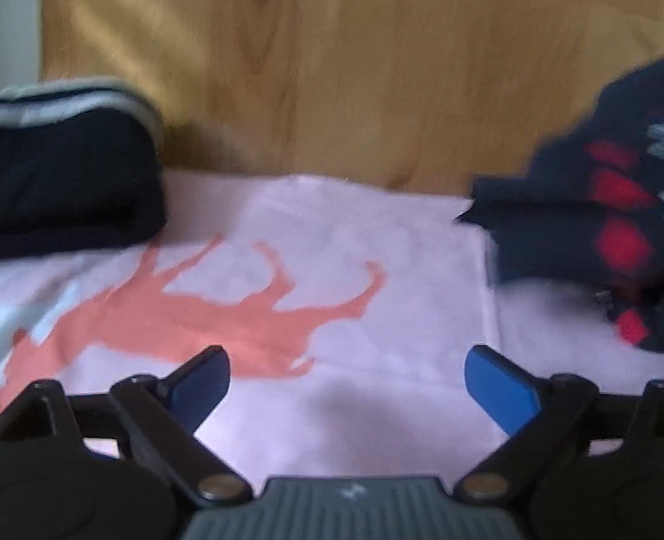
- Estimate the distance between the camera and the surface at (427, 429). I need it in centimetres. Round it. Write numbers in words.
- eighteen centimetres
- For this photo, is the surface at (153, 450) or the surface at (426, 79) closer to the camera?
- the surface at (153, 450)
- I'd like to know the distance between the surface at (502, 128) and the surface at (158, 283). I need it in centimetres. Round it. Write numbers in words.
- thirty-two centimetres
